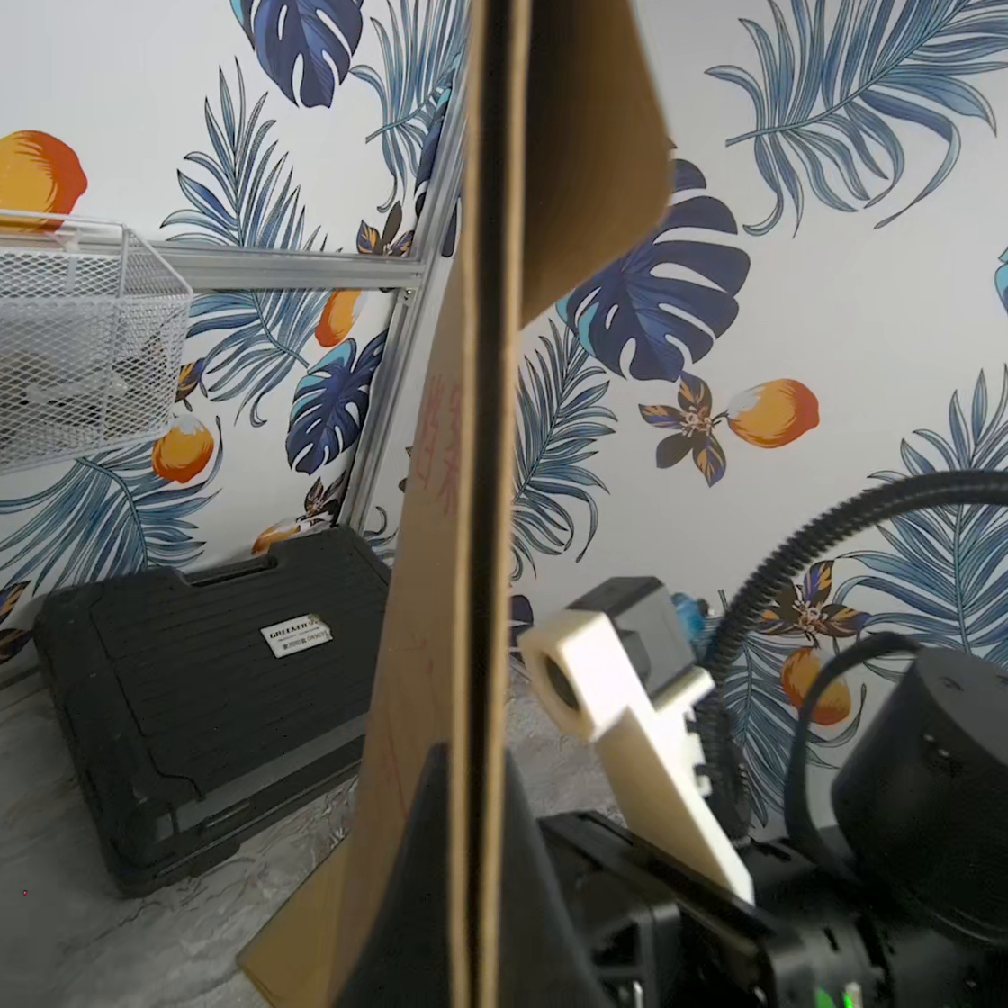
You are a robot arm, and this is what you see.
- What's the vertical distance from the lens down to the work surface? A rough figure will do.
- 544 mm
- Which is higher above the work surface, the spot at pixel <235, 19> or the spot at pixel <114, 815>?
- The spot at pixel <235, 19>
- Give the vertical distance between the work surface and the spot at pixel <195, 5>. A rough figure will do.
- 572 mm
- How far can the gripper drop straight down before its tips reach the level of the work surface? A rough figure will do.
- 464 mm
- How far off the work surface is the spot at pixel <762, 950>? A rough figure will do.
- 402 mm
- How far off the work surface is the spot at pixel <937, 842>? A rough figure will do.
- 422 mm
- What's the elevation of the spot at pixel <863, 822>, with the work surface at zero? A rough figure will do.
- 408 mm
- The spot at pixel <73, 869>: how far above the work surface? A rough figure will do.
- 0 mm
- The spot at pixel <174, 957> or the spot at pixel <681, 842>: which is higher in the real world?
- The spot at pixel <681, 842>
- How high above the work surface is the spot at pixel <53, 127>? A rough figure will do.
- 468 mm
